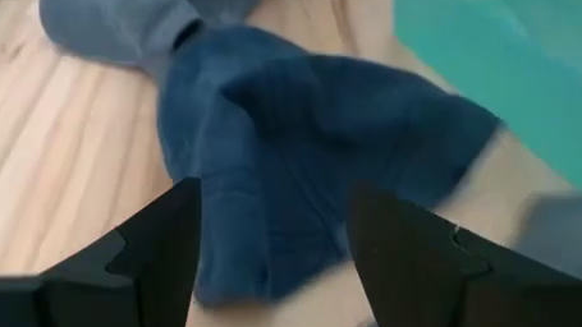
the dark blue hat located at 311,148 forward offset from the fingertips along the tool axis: 13.5 cm
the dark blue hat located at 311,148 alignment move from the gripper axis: right: 3.4 cm and down: 4.3 cm
